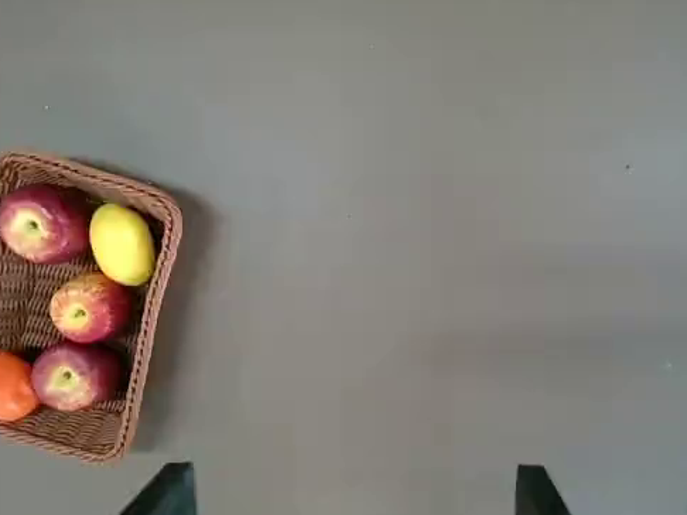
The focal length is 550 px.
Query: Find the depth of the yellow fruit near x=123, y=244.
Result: About 55 centimeters from the camera.
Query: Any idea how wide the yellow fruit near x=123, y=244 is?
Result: The yellow fruit near x=123, y=244: about 6 centimeters.
